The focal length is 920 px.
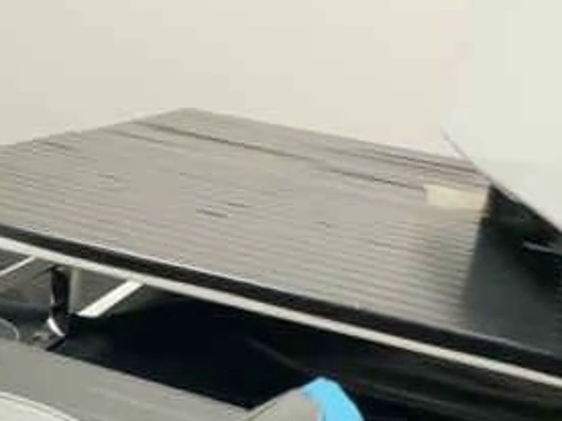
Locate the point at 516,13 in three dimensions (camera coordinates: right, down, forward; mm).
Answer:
(132, -110, 547)

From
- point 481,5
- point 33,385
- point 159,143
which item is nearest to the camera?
point 33,385

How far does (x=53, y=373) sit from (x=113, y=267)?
0.147 metres

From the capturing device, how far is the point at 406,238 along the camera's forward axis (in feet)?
1.800

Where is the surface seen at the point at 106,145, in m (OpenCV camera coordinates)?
(-0.133, -0.050, 0.702)

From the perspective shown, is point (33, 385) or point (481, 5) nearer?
point (33, 385)

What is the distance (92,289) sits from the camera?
2.715 ft

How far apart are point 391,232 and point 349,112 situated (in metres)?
0.568

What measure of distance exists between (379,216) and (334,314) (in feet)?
0.755

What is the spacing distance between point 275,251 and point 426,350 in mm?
110

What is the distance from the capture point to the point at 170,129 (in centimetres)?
87.6

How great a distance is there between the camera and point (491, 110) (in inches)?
22.37

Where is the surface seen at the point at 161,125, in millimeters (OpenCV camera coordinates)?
(-114, -82, 883)

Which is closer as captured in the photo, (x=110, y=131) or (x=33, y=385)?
(x=33, y=385)

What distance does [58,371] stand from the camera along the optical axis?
267 mm

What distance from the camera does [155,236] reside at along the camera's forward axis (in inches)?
17.57

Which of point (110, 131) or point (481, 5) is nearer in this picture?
point (481, 5)

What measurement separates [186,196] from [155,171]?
7.7 cm

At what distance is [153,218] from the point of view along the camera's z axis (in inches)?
19.14

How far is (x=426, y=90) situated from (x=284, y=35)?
18.0 centimetres

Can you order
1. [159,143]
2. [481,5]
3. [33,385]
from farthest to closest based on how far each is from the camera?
[159,143]
[481,5]
[33,385]

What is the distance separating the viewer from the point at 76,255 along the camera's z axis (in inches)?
16.32

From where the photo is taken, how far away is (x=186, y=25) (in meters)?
1.148
